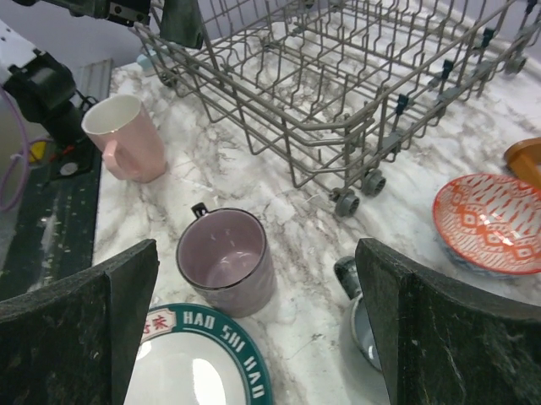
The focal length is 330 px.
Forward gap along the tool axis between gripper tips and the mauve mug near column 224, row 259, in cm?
12.0 cm

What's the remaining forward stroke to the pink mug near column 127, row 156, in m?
0.252 m

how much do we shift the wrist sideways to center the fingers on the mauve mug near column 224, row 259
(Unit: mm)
48 mm to the left

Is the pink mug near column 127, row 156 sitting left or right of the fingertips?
left

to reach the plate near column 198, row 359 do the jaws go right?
no

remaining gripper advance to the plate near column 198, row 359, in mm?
10 mm

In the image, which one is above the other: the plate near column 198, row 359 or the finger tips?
the finger tips

